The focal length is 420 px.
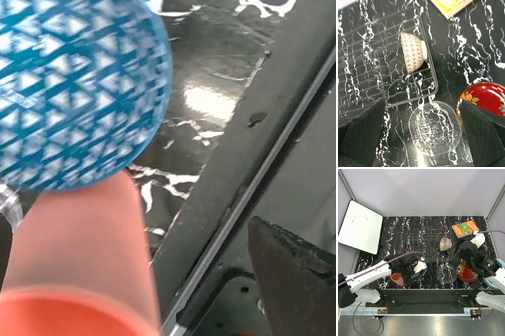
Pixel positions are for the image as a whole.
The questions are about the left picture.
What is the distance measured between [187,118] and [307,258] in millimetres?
160

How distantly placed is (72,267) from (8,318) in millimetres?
64

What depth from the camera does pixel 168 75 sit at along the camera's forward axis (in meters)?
0.180

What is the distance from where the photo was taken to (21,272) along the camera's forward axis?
155 millimetres

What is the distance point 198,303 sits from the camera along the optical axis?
1.067ft

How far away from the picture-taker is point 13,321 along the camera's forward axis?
0.197m

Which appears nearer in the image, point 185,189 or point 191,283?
point 185,189

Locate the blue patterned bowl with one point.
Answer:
(32, 53)

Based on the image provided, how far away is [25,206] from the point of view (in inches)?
10.99

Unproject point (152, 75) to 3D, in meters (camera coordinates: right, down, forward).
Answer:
(-0.007, -0.042, 0.189)

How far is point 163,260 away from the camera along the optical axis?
310 millimetres

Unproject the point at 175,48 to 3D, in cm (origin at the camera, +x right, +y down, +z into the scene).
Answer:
(0.4, -6.6, 23.3)

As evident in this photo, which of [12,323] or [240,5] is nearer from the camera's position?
[12,323]

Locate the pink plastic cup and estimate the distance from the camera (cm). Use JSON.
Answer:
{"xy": [75, 335], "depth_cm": 21.3}

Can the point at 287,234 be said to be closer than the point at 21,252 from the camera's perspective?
Yes

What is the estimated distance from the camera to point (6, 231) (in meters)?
0.138

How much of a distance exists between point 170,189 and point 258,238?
0.141 m

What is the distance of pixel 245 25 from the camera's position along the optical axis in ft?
0.753

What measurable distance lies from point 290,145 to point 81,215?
0.461 ft
